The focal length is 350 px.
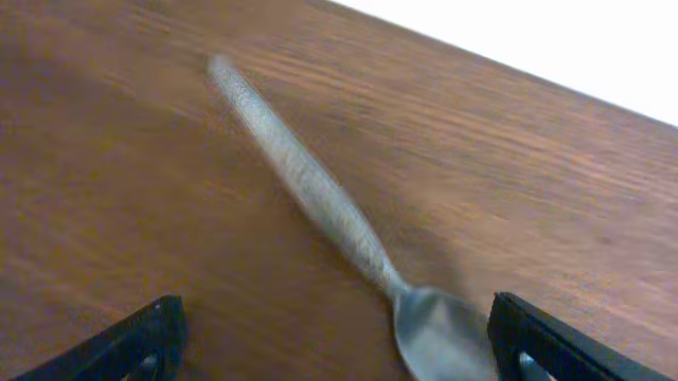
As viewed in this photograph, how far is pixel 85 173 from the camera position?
115 millimetres

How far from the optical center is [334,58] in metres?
0.140

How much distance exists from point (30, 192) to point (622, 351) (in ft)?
0.645

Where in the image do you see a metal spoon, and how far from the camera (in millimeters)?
[317, 201], 117 millimeters

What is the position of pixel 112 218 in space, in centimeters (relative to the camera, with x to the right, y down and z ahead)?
(-7.3, 0.9, 11.0)

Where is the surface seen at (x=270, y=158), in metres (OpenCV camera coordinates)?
(-0.025, -0.012, 0.122)

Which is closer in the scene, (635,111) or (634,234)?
(634,234)

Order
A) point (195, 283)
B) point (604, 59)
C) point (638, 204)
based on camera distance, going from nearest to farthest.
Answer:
point (195, 283), point (638, 204), point (604, 59)

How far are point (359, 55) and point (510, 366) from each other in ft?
0.393

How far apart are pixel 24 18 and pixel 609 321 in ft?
0.792

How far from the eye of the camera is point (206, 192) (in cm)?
11.6

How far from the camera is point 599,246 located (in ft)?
0.390

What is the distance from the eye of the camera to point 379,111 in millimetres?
132

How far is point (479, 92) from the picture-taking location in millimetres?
139

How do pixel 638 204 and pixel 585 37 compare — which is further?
pixel 585 37

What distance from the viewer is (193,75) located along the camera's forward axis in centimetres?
13.2

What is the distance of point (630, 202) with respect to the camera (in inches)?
4.96

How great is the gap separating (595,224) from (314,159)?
4.07 inches
